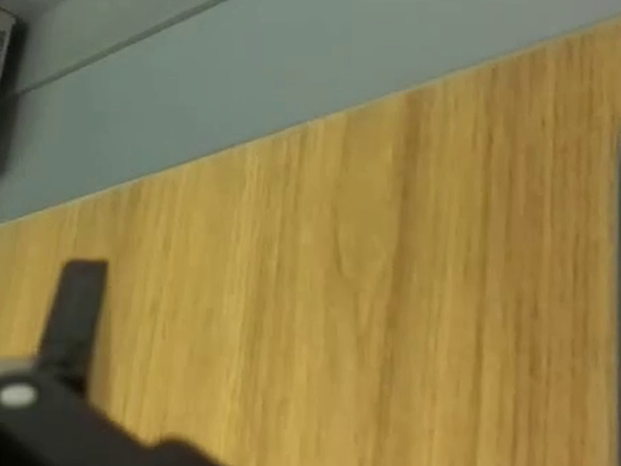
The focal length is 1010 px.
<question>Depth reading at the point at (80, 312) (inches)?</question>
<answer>~5in.</answer>
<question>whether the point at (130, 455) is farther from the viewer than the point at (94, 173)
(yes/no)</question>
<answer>No.</answer>
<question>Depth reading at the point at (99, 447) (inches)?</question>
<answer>~4in.</answer>
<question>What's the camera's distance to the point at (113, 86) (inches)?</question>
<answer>~44in.</answer>
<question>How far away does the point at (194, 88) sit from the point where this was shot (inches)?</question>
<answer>~39in.</answer>
